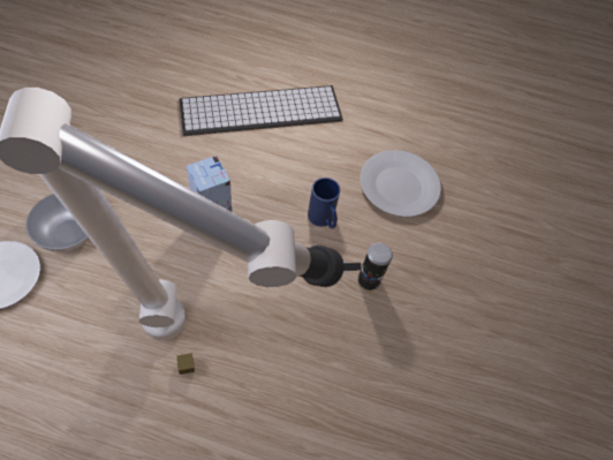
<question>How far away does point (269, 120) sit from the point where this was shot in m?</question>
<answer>That's 1.44 meters.</answer>
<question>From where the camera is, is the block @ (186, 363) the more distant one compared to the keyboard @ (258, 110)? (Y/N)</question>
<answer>N.</answer>
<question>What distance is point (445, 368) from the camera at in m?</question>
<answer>I'd estimate 1.15 meters.</answer>
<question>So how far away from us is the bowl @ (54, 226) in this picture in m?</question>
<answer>The depth is 1.23 meters.</answer>
